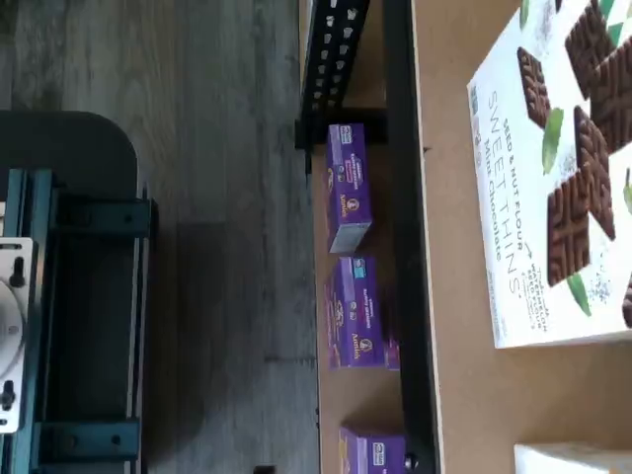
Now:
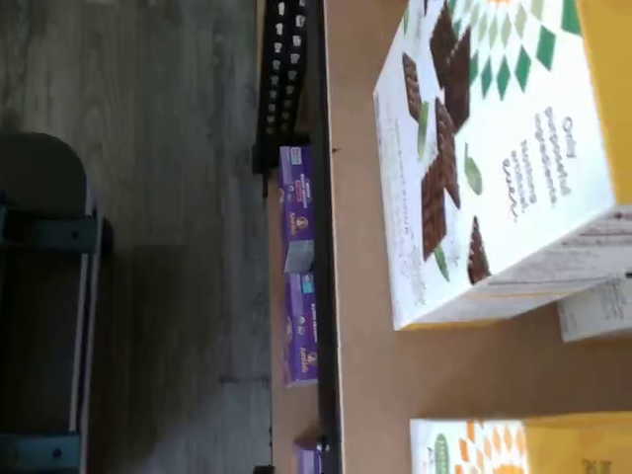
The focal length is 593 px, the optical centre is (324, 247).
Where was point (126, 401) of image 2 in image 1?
[173, 379]
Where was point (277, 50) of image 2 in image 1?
[330, 24]
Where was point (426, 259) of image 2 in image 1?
[552, 284]
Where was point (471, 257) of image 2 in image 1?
[629, 297]
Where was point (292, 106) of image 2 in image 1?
[342, 81]
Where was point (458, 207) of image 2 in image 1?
[611, 238]
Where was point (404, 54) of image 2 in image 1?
[521, 50]
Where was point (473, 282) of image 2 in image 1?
[630, 325]
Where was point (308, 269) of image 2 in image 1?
[354, 250]
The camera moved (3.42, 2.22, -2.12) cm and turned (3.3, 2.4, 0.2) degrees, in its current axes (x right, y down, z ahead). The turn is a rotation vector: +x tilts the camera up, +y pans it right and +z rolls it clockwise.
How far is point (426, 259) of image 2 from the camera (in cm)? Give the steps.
Same point in image 1: (552, 284)
Lens distortion: small
Without the rotation = (552, 284) rotated by (-3.3, -2.4, -0.2) degrees = (525, 317)
Parallax in x = 525 - 426 = 99 px
Pixels from centre = 525 - 324 = 201 px
Depth = (focal length * move right - pixels from centre * move ahead) / parallax = (593 * 3.42 - 201 * (-2.12)) / 99 = (2028.06 - (-426.12)) / 99 = 2454.18 / 99 = 24.8 cm
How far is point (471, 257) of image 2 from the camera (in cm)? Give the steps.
Same point in image 1: (629, 297)
Lens distortion: small
Without the rotation = (629, 297) rotated by (-3.3, -2.4, -0.2) degrees = (600, 329)
Parallax in x = 600 - 471 = 129 px
Pixels from centre = 600 - 324 = 276 px
Depth = (focal length * move right - pixels from centre * move ahead) / parallax = (593 * 3.42 - 276 * (-2.12)) / 129 = (2028.06 - (-585.12)) / 129 = 2613.18 / 129 = 20.3 cm
